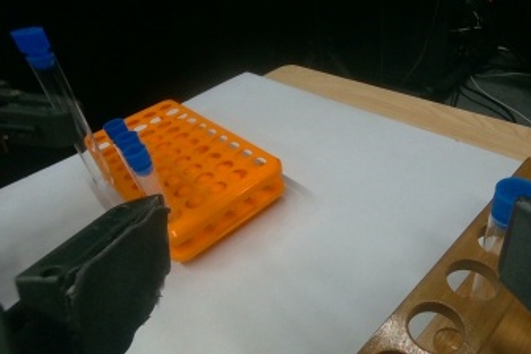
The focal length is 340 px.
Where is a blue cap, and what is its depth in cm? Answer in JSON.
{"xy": [514, 187], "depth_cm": 14.3}
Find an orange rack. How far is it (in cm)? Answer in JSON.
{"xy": [220, 176], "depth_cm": 31.3}
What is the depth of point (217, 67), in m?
1.241
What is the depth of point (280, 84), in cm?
56.1
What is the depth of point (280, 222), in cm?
32.4
